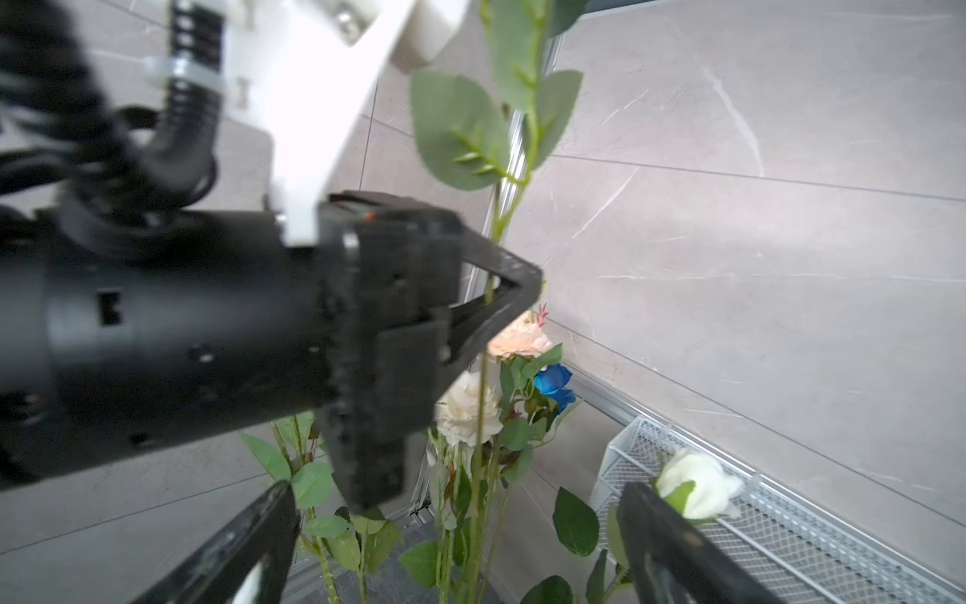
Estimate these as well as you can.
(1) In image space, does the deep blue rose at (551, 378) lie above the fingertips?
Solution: yes
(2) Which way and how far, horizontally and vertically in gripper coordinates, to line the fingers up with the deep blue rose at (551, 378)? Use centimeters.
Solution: right by 9.3, then down by 14.9
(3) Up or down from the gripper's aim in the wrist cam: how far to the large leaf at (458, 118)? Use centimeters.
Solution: up by 8.9
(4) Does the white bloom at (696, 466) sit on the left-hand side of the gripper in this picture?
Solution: no
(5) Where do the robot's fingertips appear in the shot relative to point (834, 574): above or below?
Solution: above
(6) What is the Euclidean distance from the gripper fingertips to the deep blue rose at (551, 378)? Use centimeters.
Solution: 29.4
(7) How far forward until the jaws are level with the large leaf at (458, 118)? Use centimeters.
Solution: 5.0
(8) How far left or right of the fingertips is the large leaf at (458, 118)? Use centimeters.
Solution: left by 0.3
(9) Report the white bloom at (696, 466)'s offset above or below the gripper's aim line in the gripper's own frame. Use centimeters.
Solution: down by 15.5
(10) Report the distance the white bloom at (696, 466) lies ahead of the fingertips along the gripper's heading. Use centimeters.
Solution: 13.6
